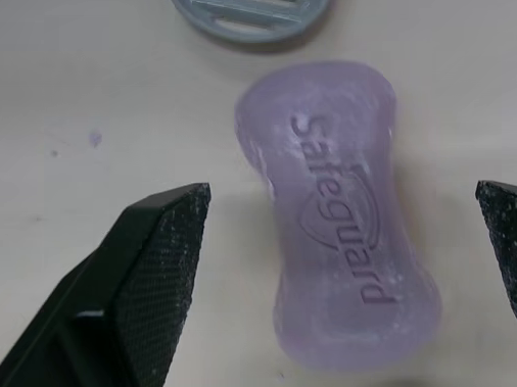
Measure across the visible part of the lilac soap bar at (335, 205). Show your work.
Actual span ≈ 8.4 cm
Edges: (308, 65), (368, 369)
Span in pixels = √((368 − 308)² + (369 − 65)²) = 310 px
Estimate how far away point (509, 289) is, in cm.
9.0
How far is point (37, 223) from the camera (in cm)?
12.8
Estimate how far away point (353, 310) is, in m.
0.10
